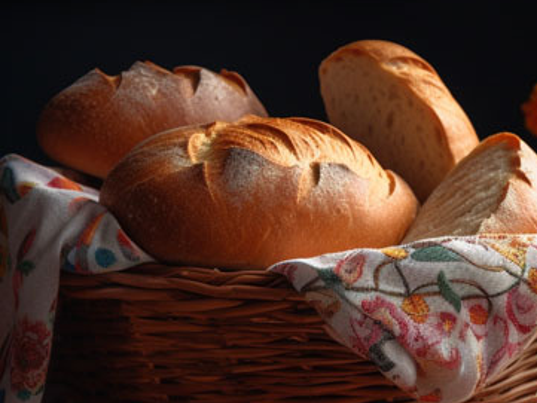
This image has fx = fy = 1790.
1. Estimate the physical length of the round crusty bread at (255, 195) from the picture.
23cm.
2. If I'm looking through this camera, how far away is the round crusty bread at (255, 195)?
It's roughly 131cm from the lens.
